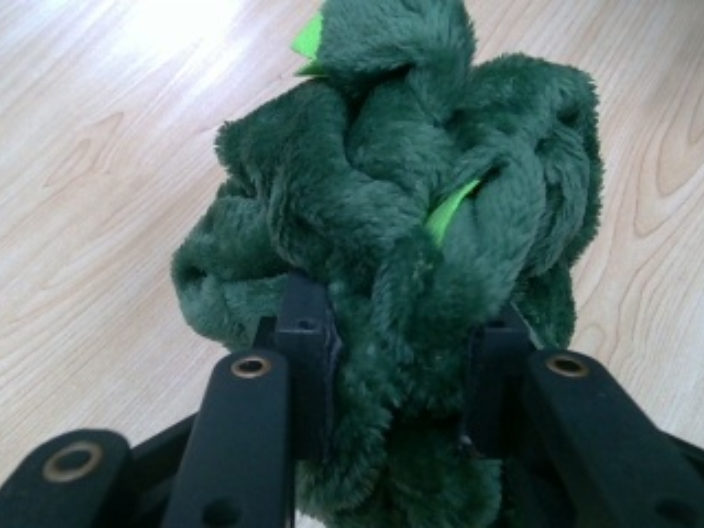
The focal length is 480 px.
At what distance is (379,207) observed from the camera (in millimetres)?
73

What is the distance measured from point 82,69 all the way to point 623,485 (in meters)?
0.34

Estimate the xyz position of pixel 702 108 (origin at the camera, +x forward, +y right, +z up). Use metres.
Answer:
(0.264, 0.189, 0.084)

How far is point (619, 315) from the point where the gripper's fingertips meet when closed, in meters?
0.16

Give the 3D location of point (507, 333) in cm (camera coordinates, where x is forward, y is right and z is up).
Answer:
(7.5, 2.4, -1.1)

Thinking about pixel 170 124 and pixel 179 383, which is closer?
pixel 179 383

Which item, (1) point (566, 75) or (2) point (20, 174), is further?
(2) point (20, 174)

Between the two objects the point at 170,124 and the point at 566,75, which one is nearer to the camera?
the point at 566,75

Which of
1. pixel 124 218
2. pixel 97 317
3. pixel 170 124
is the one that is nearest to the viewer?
pixel 97 317

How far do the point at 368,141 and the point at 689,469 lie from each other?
59 mm

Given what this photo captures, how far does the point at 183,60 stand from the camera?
29.0cm

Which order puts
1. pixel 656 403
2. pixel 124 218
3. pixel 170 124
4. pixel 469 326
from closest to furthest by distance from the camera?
pixel 469 326, pixel 656 403, pixel 124 218, pixel 170 124

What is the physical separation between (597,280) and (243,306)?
187mm

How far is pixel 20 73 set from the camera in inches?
11.43

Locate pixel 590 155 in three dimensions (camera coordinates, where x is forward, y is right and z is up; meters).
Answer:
(0.102, 0.050, 0.023)

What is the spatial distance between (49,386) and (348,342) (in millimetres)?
196

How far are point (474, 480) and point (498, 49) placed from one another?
10.74 inches

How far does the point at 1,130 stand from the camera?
272 mm

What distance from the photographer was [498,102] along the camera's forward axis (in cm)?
8.4

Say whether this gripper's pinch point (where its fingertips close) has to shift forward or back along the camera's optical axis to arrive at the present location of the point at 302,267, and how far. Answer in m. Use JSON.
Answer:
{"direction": "back", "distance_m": 0.027}

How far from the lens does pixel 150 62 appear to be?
0.29 metres

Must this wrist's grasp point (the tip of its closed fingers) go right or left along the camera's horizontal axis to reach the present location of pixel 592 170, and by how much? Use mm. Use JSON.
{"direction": "right", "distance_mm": 46}

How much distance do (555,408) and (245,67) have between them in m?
0.28

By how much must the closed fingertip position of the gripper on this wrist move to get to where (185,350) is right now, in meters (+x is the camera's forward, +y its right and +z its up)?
(0.104, -0.082, -0.033)

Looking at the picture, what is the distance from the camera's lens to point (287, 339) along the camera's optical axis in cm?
7.4

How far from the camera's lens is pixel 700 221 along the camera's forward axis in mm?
237

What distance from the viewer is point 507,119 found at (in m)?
0.08
